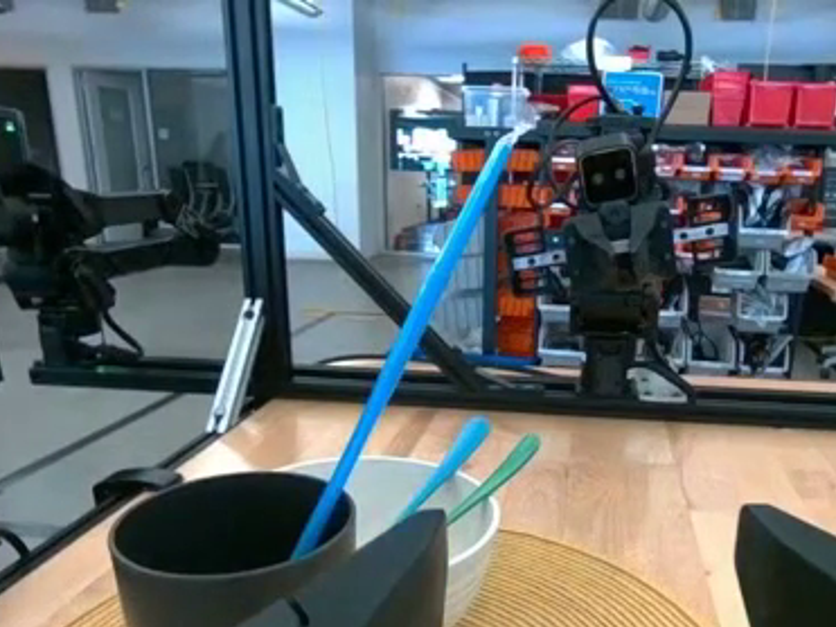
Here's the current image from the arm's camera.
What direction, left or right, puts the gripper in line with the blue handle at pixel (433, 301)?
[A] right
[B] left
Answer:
B
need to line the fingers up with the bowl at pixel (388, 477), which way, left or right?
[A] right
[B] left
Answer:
B
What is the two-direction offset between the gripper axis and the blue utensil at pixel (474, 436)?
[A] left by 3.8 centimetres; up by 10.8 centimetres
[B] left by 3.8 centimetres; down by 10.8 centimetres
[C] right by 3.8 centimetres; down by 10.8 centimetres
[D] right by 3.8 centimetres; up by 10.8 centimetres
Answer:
B
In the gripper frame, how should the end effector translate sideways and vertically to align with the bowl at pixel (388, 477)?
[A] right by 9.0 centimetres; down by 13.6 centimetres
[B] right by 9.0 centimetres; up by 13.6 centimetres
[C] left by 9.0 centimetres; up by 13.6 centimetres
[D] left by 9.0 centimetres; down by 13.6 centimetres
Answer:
D
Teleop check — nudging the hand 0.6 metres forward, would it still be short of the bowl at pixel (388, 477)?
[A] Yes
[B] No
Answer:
B
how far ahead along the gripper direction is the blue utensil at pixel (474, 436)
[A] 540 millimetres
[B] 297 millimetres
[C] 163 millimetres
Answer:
B
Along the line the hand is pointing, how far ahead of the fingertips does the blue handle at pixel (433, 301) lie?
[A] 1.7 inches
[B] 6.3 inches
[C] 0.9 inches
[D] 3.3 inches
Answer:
B
